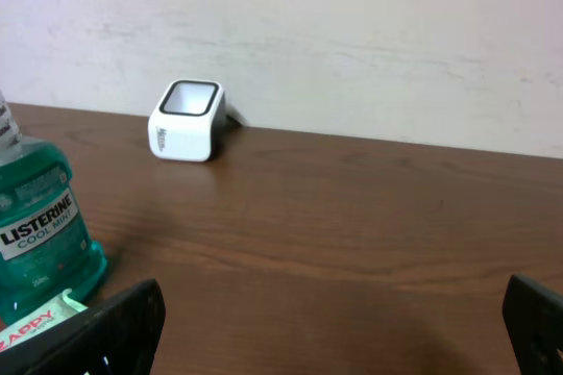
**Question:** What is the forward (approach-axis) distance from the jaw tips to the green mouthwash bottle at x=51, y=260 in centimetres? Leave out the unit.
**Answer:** 12.1

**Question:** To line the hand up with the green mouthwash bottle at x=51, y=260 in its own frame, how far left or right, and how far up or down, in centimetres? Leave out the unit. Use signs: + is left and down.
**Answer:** 19.7, 7.7

